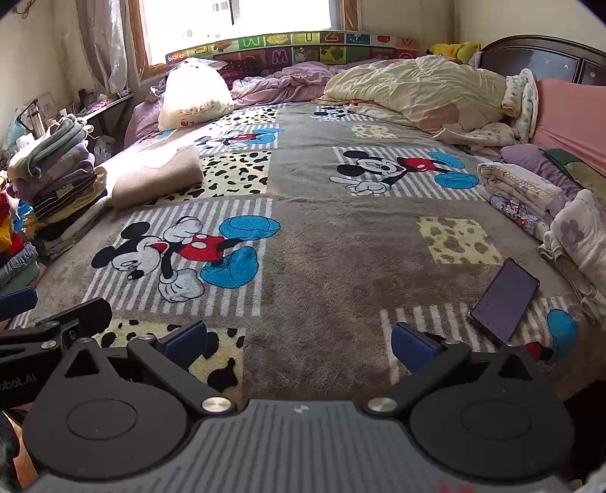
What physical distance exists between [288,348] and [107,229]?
514 mm

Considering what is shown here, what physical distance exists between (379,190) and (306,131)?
17.42 inches

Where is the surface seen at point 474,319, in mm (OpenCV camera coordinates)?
(233, 85, 319)

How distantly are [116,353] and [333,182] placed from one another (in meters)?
0.583

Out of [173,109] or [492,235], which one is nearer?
[492,235]

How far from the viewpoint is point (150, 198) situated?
0.617m

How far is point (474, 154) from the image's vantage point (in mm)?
720

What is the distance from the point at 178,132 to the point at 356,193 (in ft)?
3.053

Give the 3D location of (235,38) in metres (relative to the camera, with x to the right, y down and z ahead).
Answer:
(-0.407, -1.377, 1.369)

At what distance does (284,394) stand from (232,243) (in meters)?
0.270

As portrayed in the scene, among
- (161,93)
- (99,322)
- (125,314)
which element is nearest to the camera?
(99,322)

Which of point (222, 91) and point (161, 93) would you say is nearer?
point (222, 91)

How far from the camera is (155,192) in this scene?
2.001ft

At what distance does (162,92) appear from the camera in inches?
51.53

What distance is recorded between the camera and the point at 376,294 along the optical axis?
37.4 cm

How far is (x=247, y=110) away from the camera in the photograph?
4.033ft

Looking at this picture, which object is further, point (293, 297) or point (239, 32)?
point (239, 32)

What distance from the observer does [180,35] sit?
1.382m

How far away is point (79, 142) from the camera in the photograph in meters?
0.503

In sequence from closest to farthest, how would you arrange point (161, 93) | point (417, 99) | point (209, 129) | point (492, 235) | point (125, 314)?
1. point (125, 314)
2. point (492, 235)
3. point (417, 99)
4. point (209, 129)
5. point (161, 93)

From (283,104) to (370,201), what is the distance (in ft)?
3.218

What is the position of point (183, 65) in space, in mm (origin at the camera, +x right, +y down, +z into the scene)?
(-608, -999, 1147)

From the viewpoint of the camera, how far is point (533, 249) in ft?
1.332
